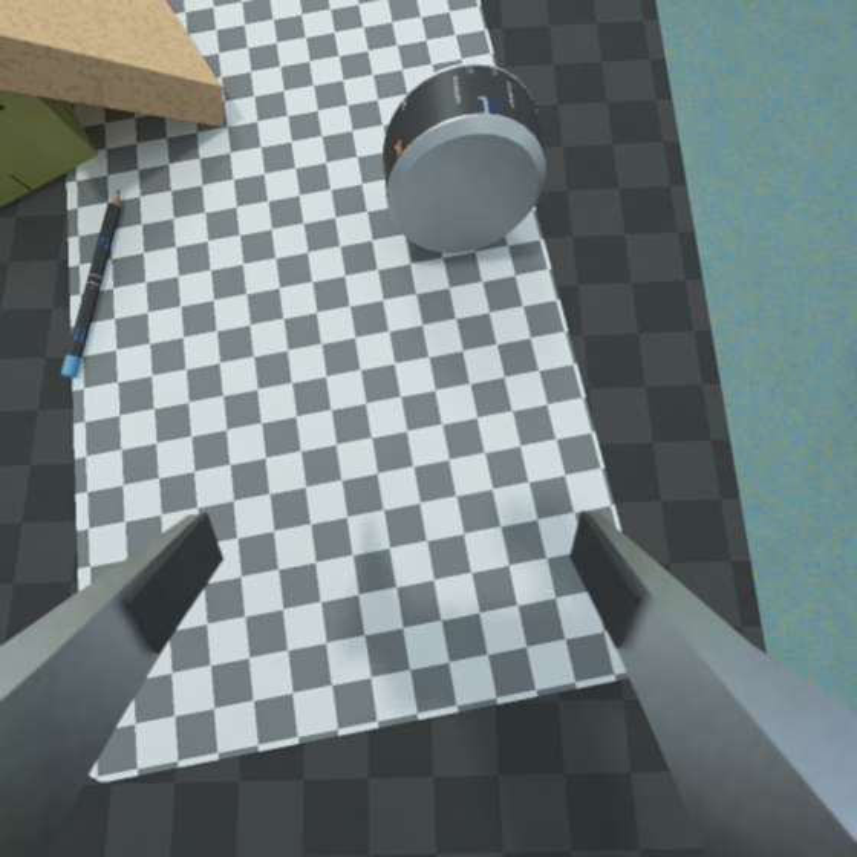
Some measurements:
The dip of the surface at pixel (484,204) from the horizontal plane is 90°.
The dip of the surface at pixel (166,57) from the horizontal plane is 34°.
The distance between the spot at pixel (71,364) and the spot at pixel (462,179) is 26.1 cm.
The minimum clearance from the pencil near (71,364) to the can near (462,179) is 19.2 cm.
